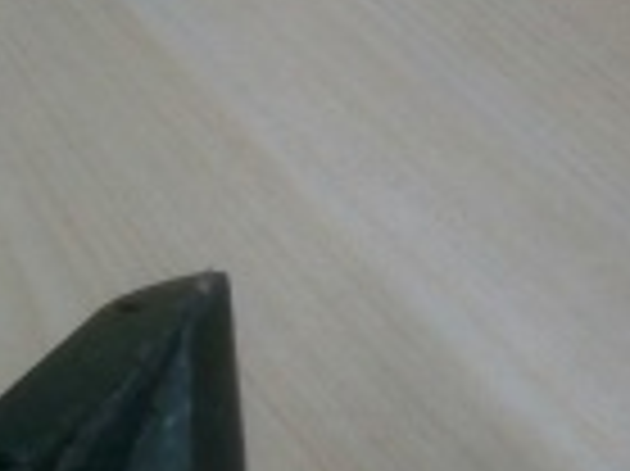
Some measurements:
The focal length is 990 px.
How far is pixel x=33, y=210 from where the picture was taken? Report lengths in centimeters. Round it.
16 cm
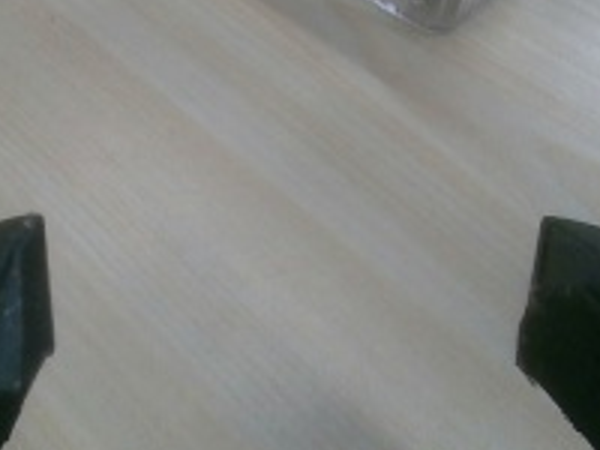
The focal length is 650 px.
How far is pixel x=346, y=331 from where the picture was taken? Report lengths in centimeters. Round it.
16 cm
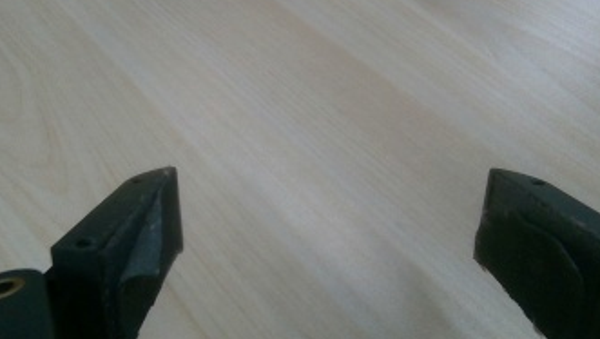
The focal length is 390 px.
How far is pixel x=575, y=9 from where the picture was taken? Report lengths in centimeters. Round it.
19 cm
